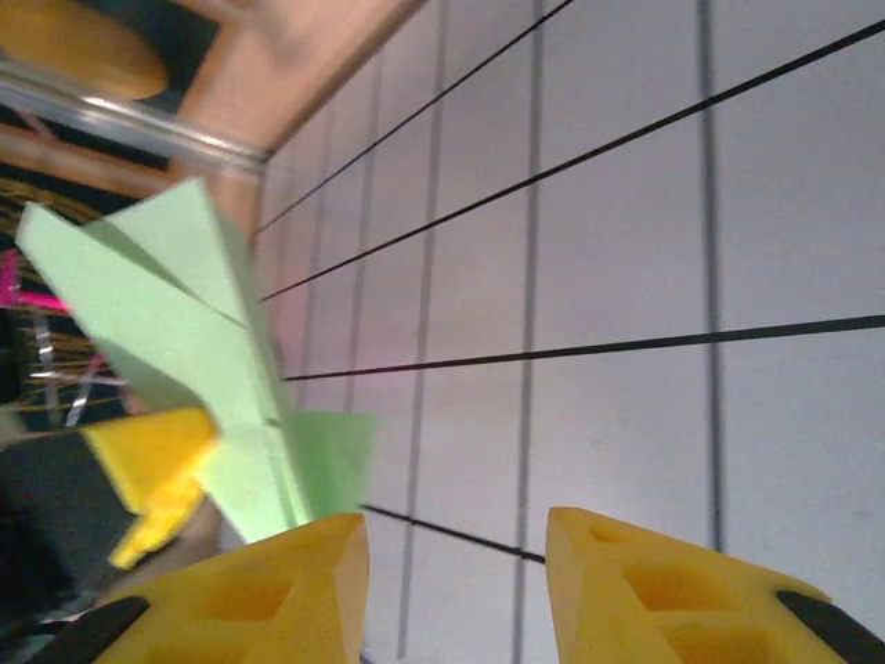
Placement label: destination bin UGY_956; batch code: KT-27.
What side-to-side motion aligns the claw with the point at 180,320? Left by 0.101 metres
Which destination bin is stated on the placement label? Bin UGY_956
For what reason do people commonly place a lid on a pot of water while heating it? A lid retains heat, so the water comes to a boil more quickly.
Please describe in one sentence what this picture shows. A wrist-level view shows two yellow gripper fingers above a pale surface marked with a grid of dark lines, with a folded light green paper-like object and another yellow item to the left.
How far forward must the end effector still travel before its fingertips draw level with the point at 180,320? About 0.118 metres
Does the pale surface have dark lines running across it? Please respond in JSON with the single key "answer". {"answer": "yes"}
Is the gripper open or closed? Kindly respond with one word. Open
